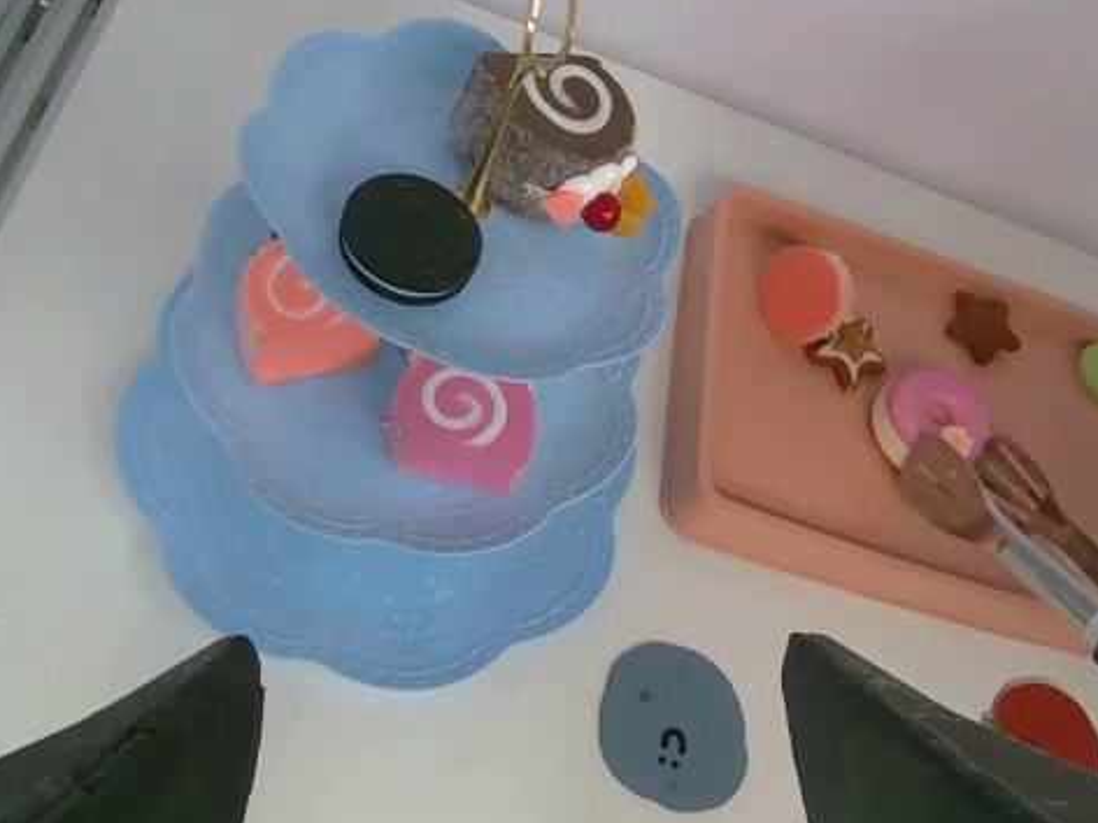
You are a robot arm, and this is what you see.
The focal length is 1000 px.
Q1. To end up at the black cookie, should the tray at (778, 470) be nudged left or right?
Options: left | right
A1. left

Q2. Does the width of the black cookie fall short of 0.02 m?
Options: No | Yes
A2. No

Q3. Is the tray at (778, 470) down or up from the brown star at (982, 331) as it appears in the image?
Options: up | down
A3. down

